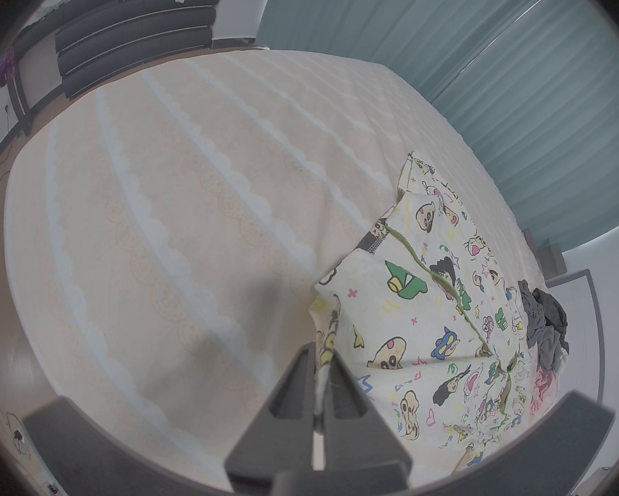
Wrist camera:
Query: what depth is the spot at (x=418, y=97) at
Tell me briefly.
Result: The camera depth at the spot at (x=418, y=97) is 64.5 cm.
Query: Estimate how far from the lens the spot at (x=468, y=327) is. Use a full sentence.
Result: Along the camera's viewing axis, the spot at (x=468, y=327) is 17.8 cm out.
Query: The spot at (x=178, y=243): more than 20 cm from the lens or not? Answer yes or no.
Result: no
